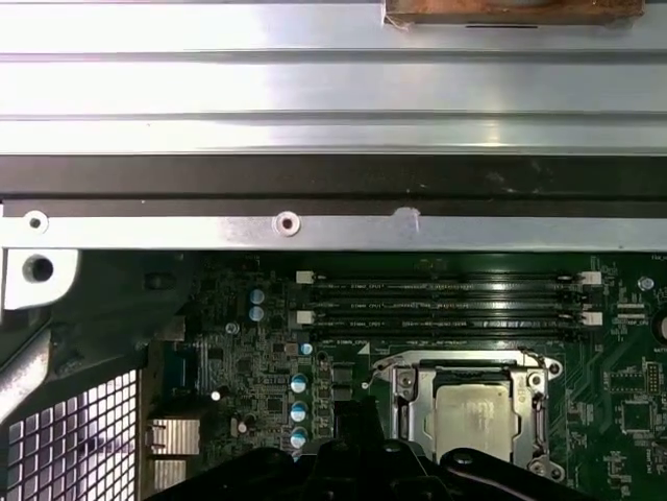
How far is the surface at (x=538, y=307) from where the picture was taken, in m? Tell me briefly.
From where the picture was taken, the surface at (x=538, y=307) is about 0.223 m away.

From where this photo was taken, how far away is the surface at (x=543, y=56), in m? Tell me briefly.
Seen from the camera, the surface at (x=543, y=56) lies at a depth of 0.258 m.

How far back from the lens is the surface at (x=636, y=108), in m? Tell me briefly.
Seen from the camera, the surface at (x=636, y=108) lies at a depth of 0.258 m.

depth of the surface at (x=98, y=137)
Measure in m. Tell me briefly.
The surface at (x=98, y=137) lies at roughly 0.260 m from the camera.

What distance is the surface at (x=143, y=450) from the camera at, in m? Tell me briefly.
The surface at (x=143, y=450) is at a depth of 0.191 m.

